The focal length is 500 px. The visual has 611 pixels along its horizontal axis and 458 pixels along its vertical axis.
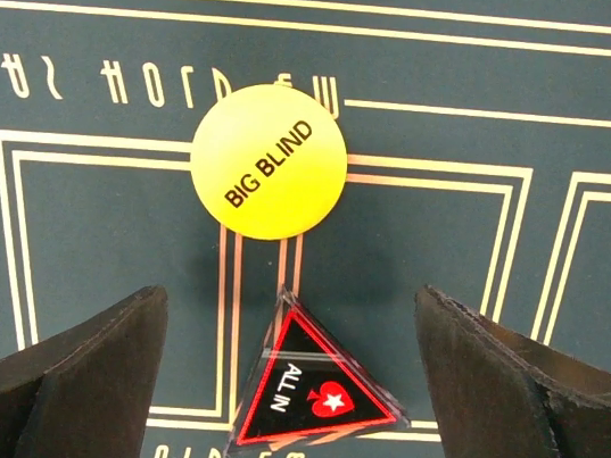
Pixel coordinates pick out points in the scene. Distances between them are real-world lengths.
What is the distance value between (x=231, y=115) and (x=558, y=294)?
12.6 cm

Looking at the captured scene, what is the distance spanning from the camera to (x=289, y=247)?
164 millimetres

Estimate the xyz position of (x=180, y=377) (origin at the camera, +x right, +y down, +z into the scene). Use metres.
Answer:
(-0.046, 0.054, 0.178)

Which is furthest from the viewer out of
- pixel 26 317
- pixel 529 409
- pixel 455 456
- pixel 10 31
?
pixel 26 317

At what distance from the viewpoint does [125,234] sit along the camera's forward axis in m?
0.16

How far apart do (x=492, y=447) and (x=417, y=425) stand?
0.329 ft

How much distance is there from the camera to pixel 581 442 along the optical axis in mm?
65

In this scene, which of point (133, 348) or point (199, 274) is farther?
point (199, 274)

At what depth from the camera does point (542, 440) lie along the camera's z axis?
75 millimetres

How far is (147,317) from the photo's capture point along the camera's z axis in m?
0.13

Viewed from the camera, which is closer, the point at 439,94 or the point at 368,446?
the point at 439,94

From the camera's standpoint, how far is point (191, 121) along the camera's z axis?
0.494 ft

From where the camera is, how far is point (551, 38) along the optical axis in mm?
147

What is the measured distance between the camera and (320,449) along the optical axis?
19.0 cm

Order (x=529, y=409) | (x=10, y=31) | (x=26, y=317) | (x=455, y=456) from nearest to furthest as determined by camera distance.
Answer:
(x=529, y=409) → (x=455, y=456) → (x=10, y=31) → (x=26, y=317)

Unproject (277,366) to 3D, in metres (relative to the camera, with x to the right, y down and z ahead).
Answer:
(-0.010, 0.048, 0.171)

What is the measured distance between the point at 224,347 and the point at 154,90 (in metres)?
0.09

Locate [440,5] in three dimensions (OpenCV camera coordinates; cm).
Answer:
(3.9, -6.4, 14.3)

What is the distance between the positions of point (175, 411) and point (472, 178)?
13.5 cm

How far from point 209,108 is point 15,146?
6.2cm

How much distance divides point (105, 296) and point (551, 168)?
15.3cm

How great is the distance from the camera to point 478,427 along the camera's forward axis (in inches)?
3.96

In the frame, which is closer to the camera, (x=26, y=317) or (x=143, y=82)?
(x=143, y=82)
